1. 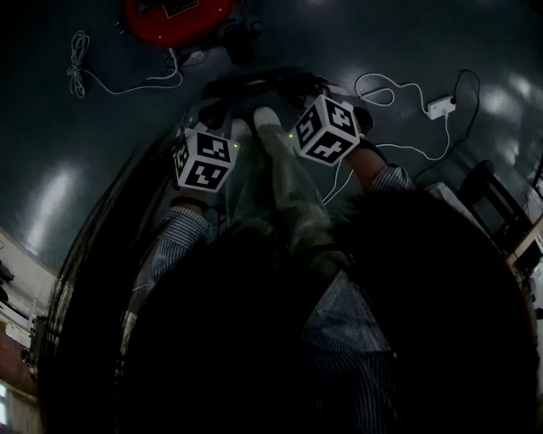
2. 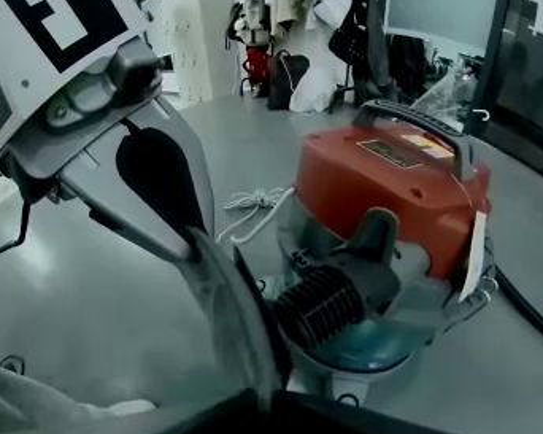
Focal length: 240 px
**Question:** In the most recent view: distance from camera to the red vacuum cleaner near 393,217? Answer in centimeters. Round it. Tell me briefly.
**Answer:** Depth: 15 centimetres.

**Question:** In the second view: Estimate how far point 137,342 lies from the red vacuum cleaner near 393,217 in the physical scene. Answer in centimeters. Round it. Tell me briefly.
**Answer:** Roughly 63 centimetres in a straight line.

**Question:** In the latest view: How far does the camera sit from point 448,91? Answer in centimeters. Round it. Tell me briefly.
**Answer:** Around 141 centimetres.

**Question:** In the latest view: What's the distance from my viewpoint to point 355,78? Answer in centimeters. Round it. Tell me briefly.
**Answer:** Around 180 centimetres.

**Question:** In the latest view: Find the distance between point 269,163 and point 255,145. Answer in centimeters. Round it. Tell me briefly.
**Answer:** Roughly 24 centimetres in a straight line.

